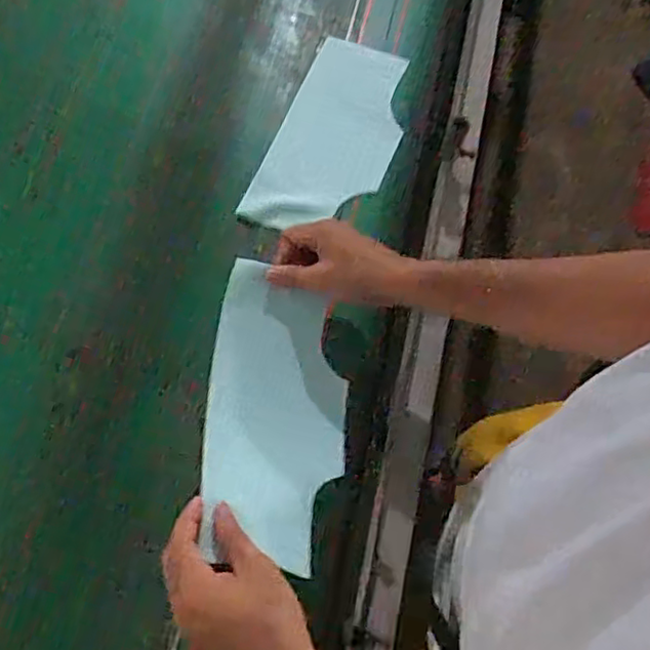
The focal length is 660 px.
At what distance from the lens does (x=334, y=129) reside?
2.639 feet

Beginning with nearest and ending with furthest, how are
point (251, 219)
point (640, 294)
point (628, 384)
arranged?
point (628, 384) → point (640, 294) → point (251, 219)

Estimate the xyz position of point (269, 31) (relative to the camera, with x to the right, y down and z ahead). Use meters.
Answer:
(-0.072, -0.379, 0.828)

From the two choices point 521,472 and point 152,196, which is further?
point 152,196

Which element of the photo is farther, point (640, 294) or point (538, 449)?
point (640, 294)

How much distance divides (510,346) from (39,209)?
2.008ft

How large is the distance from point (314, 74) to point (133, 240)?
0.33m

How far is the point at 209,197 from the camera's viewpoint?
34.83 inches

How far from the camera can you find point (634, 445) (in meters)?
0.35

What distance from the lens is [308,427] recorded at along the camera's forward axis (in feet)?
2.12

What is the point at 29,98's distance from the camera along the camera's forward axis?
0.80m

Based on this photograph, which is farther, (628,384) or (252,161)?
(252,161)

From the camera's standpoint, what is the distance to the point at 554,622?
370 millimetres

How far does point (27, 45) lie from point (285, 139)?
0.35m

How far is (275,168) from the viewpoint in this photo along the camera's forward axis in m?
0.77

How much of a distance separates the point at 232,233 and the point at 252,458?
39.2 centimetres

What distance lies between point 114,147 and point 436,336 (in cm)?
48.8

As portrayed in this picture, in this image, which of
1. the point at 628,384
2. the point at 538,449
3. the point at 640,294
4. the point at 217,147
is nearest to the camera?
the point at 628,384

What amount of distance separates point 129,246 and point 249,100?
0.26 metres

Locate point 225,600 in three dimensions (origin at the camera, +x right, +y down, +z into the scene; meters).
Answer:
(-0.075, 0.201, 0.498)

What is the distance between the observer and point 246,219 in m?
0.74

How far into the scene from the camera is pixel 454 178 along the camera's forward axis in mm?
793

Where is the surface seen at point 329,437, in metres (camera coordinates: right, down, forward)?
(0.002, 0.107, 0.654)
